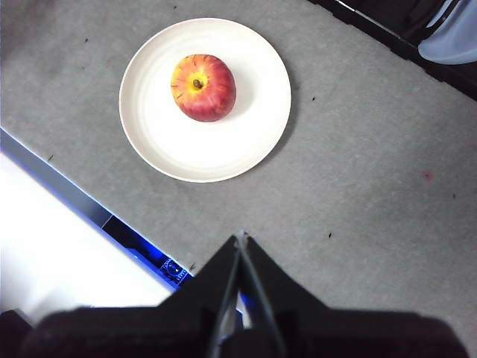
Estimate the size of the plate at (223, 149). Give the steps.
Real size ≈ 20.0 cm
Edges: (145, 160), (264, 40)
Size in the image = √((264 - 145)² + (160 - 40)²) = 169 px
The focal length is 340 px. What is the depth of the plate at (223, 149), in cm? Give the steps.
Distance from the camera = focal length × real size / size in the image = 340 × 20.0 / 169 = 40.2 cm
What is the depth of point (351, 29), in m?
0.42
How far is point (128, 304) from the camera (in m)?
0.38
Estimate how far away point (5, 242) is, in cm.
39.3
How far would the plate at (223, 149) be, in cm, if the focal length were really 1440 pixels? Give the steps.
Distance from the camera = focal length × real size / size in the image = 1440 × 20.0 / 169 = 170.4 cm
